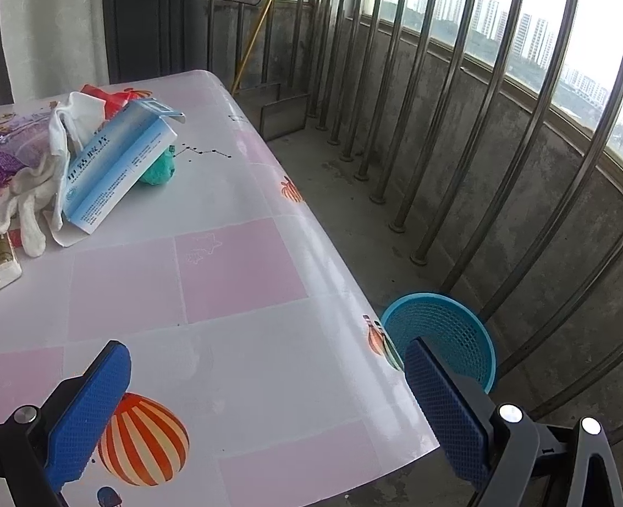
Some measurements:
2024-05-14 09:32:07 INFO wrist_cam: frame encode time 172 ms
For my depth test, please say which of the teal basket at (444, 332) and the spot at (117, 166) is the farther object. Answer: The teal basket.
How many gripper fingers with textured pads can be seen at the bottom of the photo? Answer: There are two gripper fingers.
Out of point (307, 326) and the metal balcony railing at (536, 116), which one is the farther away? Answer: The metal balcony railing at (536, 116).
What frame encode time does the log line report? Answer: 172 ms
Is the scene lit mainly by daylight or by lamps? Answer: Mainly daylight
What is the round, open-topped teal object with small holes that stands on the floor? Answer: A plastic basket
